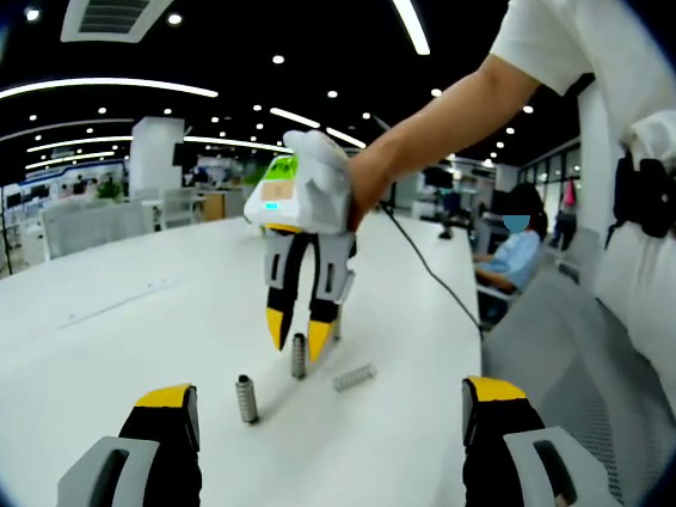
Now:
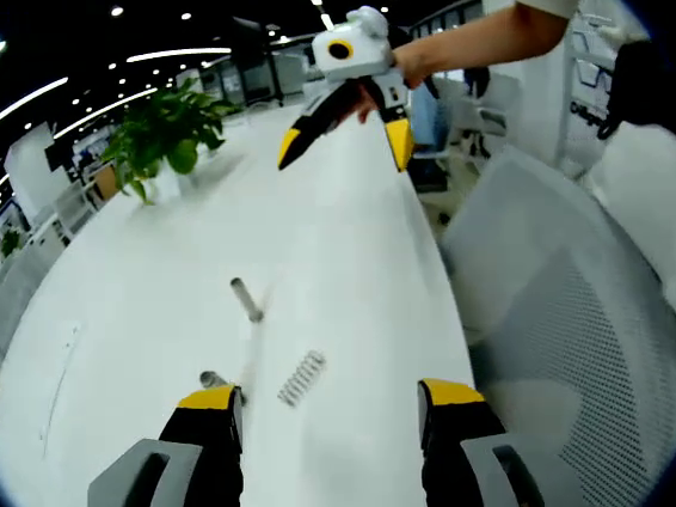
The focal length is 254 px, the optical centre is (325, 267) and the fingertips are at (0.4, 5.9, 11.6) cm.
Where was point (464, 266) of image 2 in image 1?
[503, 370]
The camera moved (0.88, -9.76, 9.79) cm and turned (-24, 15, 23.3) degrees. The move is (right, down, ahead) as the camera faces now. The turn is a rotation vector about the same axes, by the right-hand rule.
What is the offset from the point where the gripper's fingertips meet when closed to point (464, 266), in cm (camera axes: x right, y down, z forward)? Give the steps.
Same point in image 1: (503, 370)
Lens distortion: too large to triangulate
Depth by eye ≈ 26.4 cm
Right of the camera ≈ 16.1 cm
Down from the camera ≈ -0.2 cm
From the fingertips = (right, down, depth) - fingertips = (16.1, -0.2, 26.4) - (0.4, 5.9, 11.6) = (15.7, -6.1, 14.8) cm
Between the fingers? no
